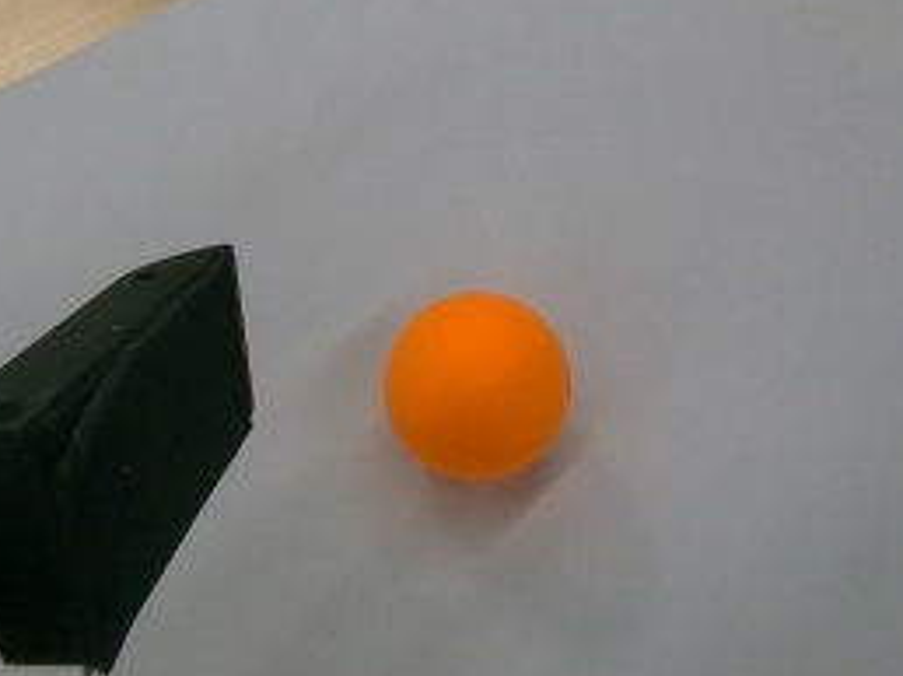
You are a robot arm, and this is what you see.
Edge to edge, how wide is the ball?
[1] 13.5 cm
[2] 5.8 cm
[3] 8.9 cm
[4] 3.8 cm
[4] 3.8 cm
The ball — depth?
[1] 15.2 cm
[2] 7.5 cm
[1] 15.2 cm
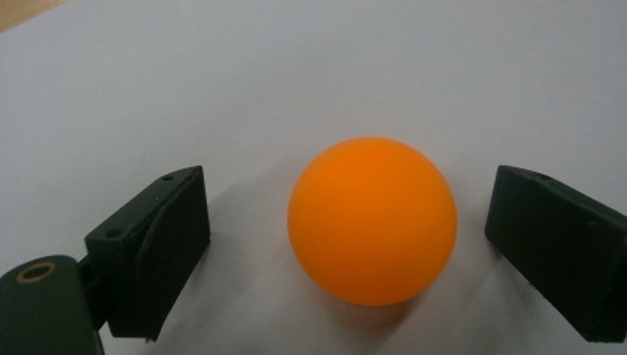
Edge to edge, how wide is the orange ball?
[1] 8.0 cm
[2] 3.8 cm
[2] 3.8 cm
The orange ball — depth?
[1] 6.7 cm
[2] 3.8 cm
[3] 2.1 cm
[1] 6.7 cm
